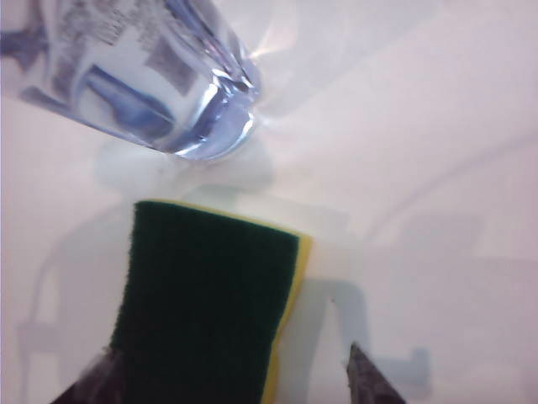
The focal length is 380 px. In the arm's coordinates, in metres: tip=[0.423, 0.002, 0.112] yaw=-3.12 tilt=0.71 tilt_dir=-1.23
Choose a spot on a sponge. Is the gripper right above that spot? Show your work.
Sponge: at (213, 279)
Where the gripper would land: (286, 315)
Offset right in the picture ≈ -0.029 m
Offset up in the picture ≈ 0.013 m
Picture right, in the arm's axes = (cos(yaw), sin(yaw)) = (cos(-3.12), sin(-3.12)) = (-1.000, -0.022)
Picture up, in the arm's axes = (-sin(yaw), cos(yaw)) = (0.022, -1.000)
Move = offset right · picture right + offset up · picture up = -0.029 · (-1.000, -0.022) + 0.013 · (0.022, -1.000) = (0.029, -0.012) m
Target = tip + move = (0.423, 0.002) + (0.029, -0.012) = (0.452, -0.010) m
Distance to move = √(0.029² + (-0.012)²) = 0.031 m
Lined up (within 0.02 m)? 0.031 ≥ 0.02, so no
